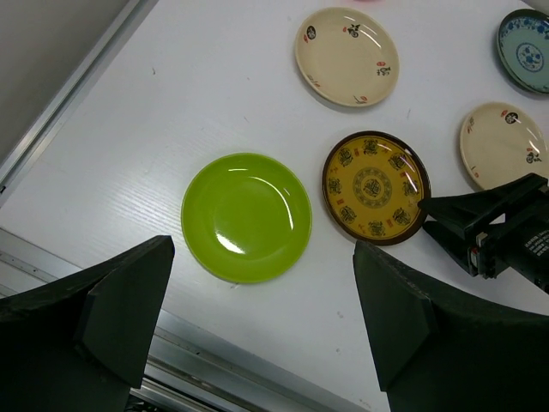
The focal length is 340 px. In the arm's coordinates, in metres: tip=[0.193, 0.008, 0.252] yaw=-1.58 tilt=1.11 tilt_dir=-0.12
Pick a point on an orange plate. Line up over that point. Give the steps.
Orange plate: pixel (374, 176)
Where the gripper would land: (224, 268)
Gap right in the image ~ 0.191 m
Gap up in the image ~ 0.121 m
Image right, in the arm's axes = (cos(yaw), sin(yaw)) = (cos(-1.58), sin(-1.58)) = (-0.009, -1.000)
Image up, in the arm's axes = (-sin(yaw), cos(yaw)) = (1.000, -0.009)
Move = gap right * image right + gap up * image up = 0.191 * (-0.009, -1.000) + 0.121 * (1.000, -0.009) = (0.119, -0.192) m
Goal = tip + move = (0.193, 0.008) + (0.119, -0.192) = (0.312, -0.184) m
Distance to move = sqrt(0.119**2 + (-0.192)**2) = 0.226 m
Lined up already (within 0.02 m)? 0.226 >= 0.02, so no
